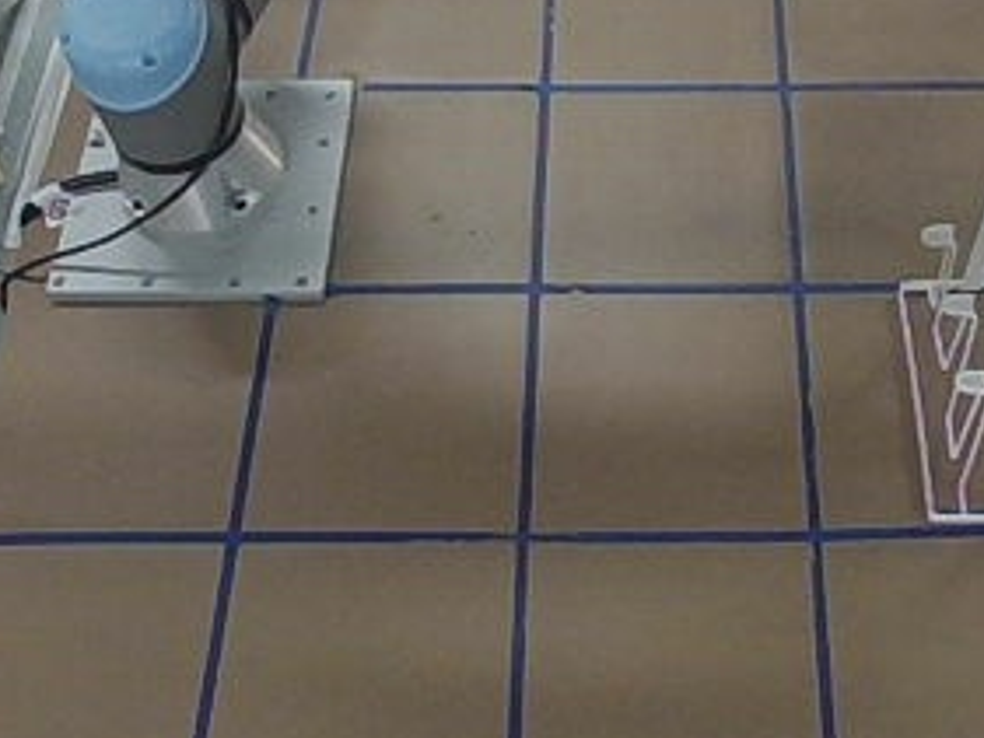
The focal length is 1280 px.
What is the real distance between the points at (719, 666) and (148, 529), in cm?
48.4
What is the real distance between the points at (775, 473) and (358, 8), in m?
0.676
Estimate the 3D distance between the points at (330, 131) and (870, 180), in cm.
52.8
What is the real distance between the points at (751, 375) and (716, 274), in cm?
10.9
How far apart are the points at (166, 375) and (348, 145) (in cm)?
28.4
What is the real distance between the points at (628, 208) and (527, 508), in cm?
31.9
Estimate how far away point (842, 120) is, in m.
1.275
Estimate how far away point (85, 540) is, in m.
1.061
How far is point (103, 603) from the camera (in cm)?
103.7
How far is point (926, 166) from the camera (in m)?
1.251
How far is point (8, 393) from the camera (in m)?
1.130
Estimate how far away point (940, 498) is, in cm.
107.2
